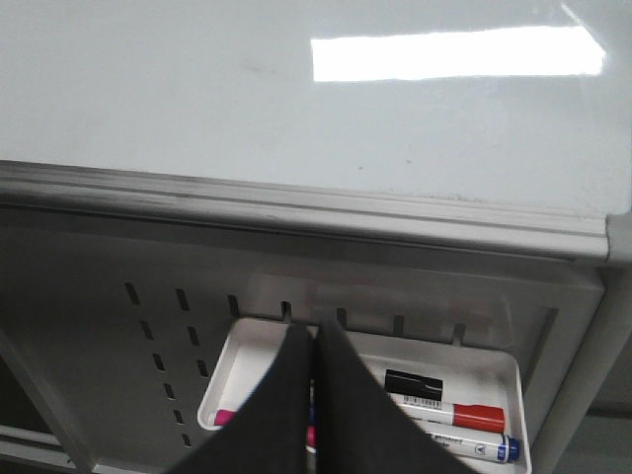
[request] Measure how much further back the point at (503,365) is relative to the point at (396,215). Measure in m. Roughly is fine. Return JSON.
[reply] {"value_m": 0.11}
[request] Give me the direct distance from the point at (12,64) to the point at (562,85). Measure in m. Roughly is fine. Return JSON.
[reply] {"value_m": 0.28}
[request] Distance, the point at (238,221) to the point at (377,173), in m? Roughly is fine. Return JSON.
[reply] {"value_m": 0.07}
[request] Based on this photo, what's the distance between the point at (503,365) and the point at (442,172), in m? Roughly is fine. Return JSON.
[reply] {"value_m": 0.18}
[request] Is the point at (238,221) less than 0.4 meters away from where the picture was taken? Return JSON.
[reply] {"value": true}
